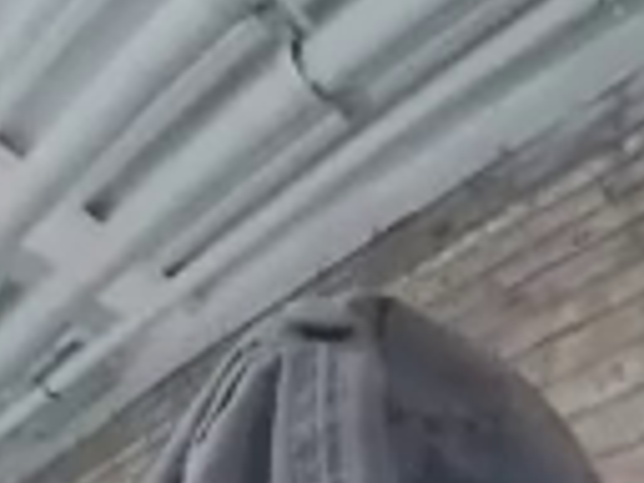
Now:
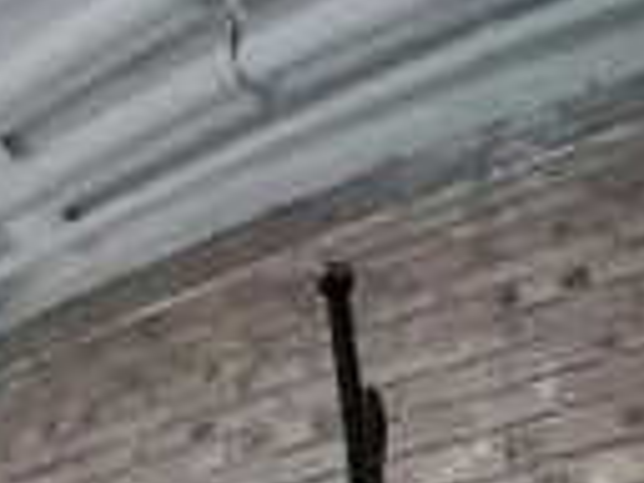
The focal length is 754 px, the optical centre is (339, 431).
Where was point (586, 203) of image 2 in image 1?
out of view
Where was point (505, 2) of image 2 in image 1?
out of view
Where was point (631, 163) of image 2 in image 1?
out of view
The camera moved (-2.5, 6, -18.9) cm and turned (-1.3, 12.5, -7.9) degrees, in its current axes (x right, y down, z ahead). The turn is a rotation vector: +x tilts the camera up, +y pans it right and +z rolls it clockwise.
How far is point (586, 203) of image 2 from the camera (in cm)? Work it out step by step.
In image 1: out of view, so can't triangulate
Estimated depth ≈ 101.1 cm
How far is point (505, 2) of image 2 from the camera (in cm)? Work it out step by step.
In image 1: out of view, so can't triangulate
Estimated depth ≈ 112.5 cm
